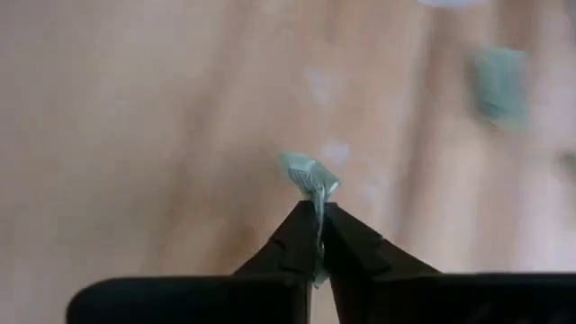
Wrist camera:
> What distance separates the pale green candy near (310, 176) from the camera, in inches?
4.6 in
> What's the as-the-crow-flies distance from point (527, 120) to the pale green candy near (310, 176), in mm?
155 mm
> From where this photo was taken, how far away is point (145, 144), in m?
0.114 m
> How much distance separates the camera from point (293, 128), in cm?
13.3 cm
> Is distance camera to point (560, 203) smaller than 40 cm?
yes
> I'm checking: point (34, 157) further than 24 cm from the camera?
no
